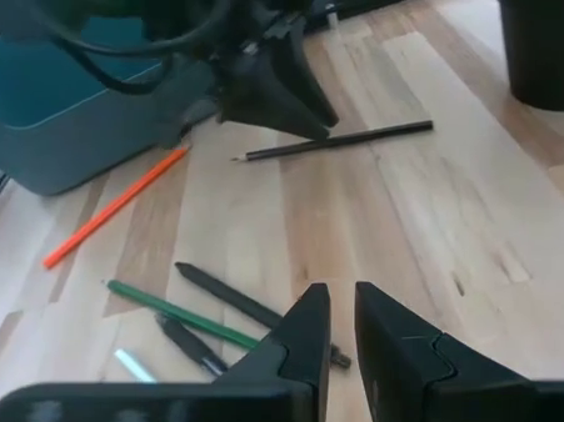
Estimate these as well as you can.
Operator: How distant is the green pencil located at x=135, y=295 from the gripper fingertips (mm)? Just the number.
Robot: 209
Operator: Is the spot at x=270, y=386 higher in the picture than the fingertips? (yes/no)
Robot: No
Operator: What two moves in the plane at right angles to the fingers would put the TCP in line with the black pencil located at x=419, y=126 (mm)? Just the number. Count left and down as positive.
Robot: -84, -16
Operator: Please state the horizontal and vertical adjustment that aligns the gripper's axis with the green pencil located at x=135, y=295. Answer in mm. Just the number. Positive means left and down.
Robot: 124, 85
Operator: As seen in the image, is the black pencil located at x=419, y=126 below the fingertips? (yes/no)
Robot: No
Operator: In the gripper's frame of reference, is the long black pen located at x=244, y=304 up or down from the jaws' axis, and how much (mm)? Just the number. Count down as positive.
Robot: 73
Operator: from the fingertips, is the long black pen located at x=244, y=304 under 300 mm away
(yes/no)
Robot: Yes
